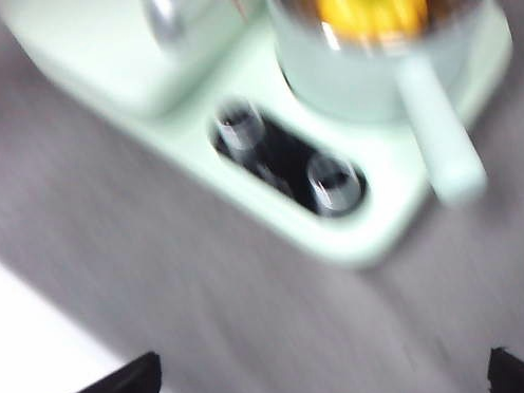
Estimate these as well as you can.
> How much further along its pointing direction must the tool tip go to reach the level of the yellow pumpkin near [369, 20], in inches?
The yellow pumpkin near [369, 20]: 10.7 inches.
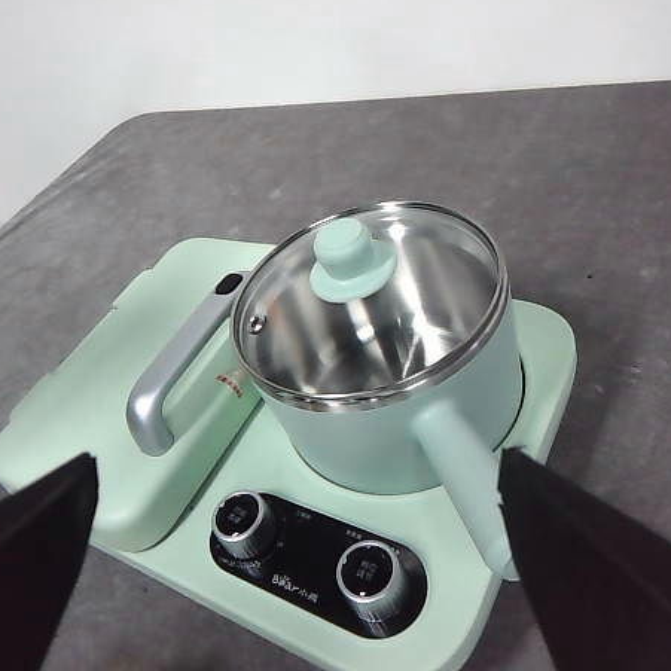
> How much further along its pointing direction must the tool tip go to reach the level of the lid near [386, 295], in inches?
The lid near [386, 295]: 8.8 inches.
